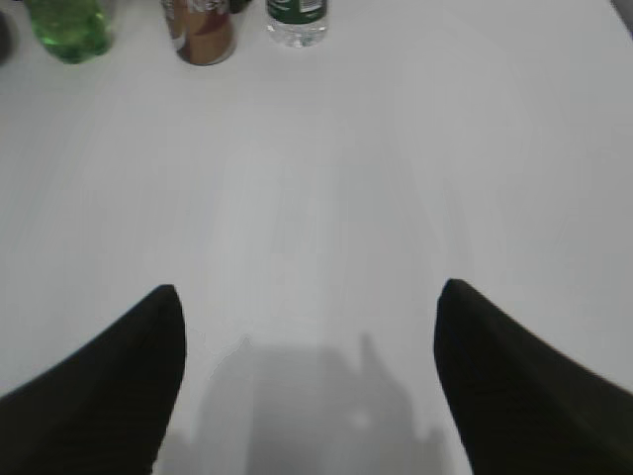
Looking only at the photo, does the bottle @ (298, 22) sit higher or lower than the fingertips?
higher
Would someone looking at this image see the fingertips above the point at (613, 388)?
yes
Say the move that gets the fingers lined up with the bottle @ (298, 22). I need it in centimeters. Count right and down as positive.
-0.6, -5.7
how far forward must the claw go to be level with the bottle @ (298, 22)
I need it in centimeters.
28.5
